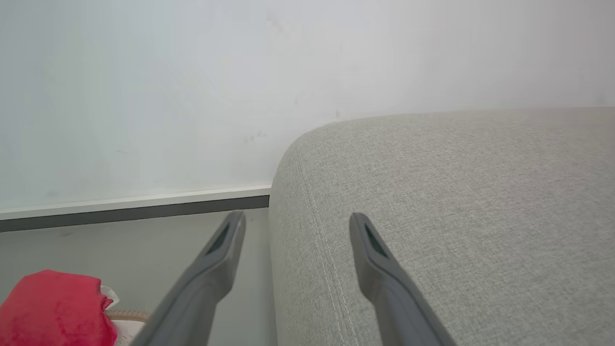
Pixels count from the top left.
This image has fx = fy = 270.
Operator: Please tell me the depth of the spot at pixel (393, 217) as seen from the camera. No need to be exact.
Robot: 20 centimeters
Operator: which is deeper the spot at pixel (31, 257) or the spot at pixel (314, 273)
Robot: The spot at pixel (31, 257)
Operator: camera to the spot at pixel (330, 115) distance pls
No need to be exact.
Robot: 62 centimeters
